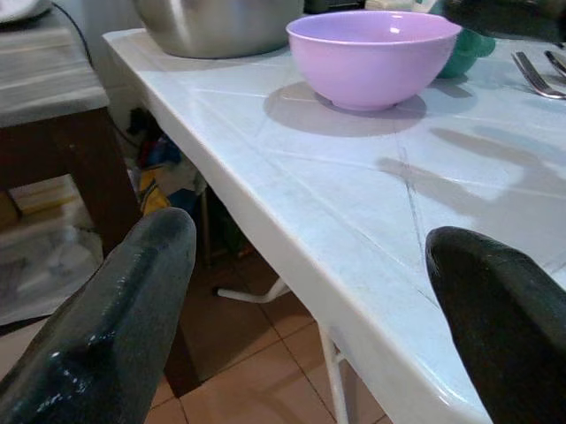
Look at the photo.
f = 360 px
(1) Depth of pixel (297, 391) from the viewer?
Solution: Approx. 83.6 centimeters.
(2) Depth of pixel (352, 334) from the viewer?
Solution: Approx. 16.1 centimeters.
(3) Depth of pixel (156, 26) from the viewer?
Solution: Approx. 45.4 centimeters.
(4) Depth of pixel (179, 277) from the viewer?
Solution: Approx. 8.9 centimeters.
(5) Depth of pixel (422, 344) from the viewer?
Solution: Approx. 13.9 centimeters.
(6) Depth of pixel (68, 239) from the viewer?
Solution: Approx. 85.3 centimeters.
